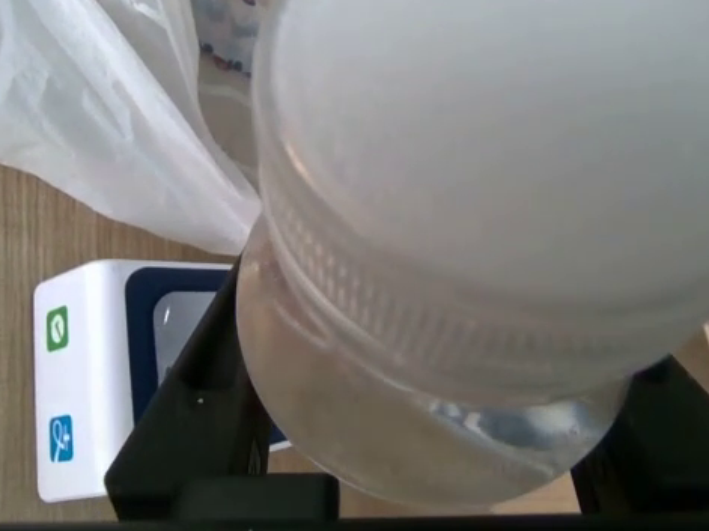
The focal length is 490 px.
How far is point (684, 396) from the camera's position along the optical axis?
78 millimetres

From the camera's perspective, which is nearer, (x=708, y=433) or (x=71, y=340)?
(x=708, y=433)

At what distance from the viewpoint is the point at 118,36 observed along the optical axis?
8.37 inches

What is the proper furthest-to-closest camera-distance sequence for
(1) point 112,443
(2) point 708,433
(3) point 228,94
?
(3) point 228,94 > (1) point 112,443 > (2) point 708,433

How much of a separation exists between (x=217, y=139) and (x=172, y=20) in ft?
0.413

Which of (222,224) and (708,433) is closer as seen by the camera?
(708,433)

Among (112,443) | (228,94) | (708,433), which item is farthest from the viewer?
(228,94)

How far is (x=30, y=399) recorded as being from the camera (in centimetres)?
21.6

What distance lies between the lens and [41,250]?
0.779 feet

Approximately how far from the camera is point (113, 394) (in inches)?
7.48

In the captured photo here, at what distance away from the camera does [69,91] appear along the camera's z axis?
210 millimetres

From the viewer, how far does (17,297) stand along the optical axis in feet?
0.734

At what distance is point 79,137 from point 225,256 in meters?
0.095

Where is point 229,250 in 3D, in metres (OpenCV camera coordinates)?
(-0.068, -0.008, 0.269)

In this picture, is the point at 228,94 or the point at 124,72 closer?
the point at 124,72

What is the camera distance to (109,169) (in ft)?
0.741

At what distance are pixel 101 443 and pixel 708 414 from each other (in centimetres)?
19.2

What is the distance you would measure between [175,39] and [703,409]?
243 millimetres

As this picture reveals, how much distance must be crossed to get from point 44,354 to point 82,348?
28 mm

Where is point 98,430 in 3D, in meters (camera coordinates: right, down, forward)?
(-0.098, 0.063, 0.188)

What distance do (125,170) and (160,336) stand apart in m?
0.080

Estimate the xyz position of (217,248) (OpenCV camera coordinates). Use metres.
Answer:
(-0.075, -0.009, 0.270)

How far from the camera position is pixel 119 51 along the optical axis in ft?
0.697
